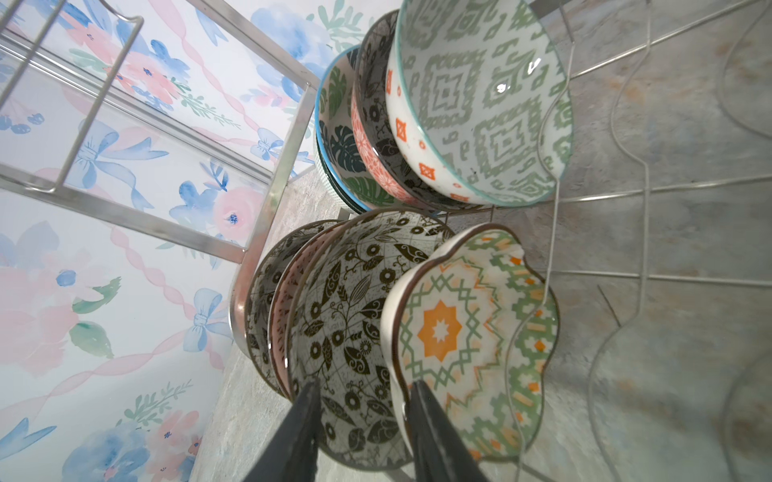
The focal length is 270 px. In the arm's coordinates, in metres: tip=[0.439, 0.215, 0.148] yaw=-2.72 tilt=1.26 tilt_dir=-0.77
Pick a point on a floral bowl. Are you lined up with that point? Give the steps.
Floral bowl: at (475, 76)
Going straight down, the gripper lands at: (464, 408)
Gap right in the image ≈ 0.065 m
Gap up in the image ≈ 0.176 m
Image right, in the arm's axes = (cos(yaw), sin(yaw)) = (cos(-2.72), sin(-2.72)) = (-0.912, -0.409)
Image up, in the arm's axes = (-sin(yaw), cos(yaw)) = (0.409, -0.912)
Move = gap right × image right + gap up × image up = 0.065 × (-0.912, -0.409) + 0.176 × (0.409, -0.912) = (0.013, -0.187) m
New position = tip + move = (0.439, 0.215) + (0.013, -0.187) = (0.452, 0.028) m
Distance to move = √(0.013² + (-0.187)²) = 0.187 m
Lined up (within 0.02 m)? 0.187 ≥ 0.02, so no
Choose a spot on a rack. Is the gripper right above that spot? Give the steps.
Rack: at (231, 22)
Going straight down, the gripper lands at: (464, 408)
Gap right in the image ≈ -0.044 m
Gap up in the image ≈ 0.236 m
Image right, in the arm's axes = (cos(yaw), sin(yaw)) = (cos(-2.72), sin(-2.72)) = (-0.912, -0.409)
Image up, in the arm's axes = (-sin(yaw), cos(yaw)) = (0.409, -0.912)
Move = gap right × image right + gap up × image up = -0.044 × (-0.912, -0.409) + 0.236 × (0.409, -0.912) = (0.137, -0.197) m
New position = tip + move = (0.439, 0.215) + (0.137, -0.197) = (0.576, 0.018) m
Distance to move = √(0.137² + (-0.197)²) = 0.240 m
Lined up (within 0.02 m)? 0.240 ≥ 0.02, so no
